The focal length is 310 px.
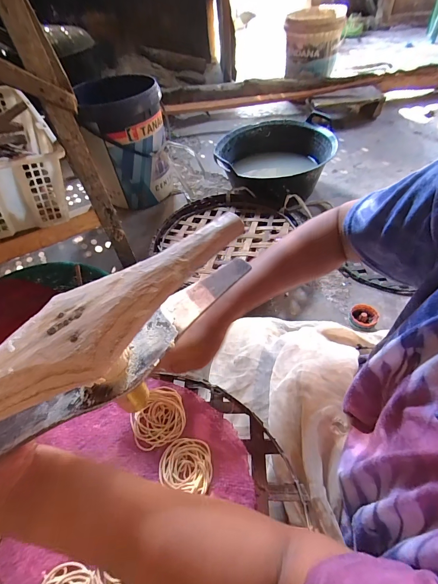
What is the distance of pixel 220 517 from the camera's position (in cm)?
25.4

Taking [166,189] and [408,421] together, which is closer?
[408,421]

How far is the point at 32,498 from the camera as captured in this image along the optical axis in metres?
0.224

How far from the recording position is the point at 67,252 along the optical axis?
1.096 m

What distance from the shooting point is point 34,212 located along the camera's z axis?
2.258 ft

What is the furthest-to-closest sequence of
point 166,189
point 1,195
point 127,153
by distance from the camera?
point 166,189 → point 127,153 → point 1,195

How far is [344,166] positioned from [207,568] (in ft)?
4.695

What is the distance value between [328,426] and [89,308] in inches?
12.88

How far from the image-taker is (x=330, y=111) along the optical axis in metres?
1.573

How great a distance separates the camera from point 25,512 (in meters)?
0.218

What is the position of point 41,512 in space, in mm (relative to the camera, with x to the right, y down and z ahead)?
(-126, 157, 221)

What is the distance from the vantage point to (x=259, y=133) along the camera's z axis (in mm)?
1253

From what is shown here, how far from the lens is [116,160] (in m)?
1.093

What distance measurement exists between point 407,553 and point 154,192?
3.932 ft

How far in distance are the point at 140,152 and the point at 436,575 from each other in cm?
117.1

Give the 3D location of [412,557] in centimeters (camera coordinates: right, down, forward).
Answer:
(13.1, 17.9, 21.0)

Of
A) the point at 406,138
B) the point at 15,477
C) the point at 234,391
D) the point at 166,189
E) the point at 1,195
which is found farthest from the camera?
the point at 406,138

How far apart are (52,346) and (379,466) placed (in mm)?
296

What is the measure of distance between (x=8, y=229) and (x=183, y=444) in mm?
603

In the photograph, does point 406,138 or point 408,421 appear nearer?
point 408,421

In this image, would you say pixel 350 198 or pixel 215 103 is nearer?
pixel 350 198

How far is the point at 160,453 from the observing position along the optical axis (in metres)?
0.384

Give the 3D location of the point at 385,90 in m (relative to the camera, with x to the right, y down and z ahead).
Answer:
(0.880, -1.059, 1.638)
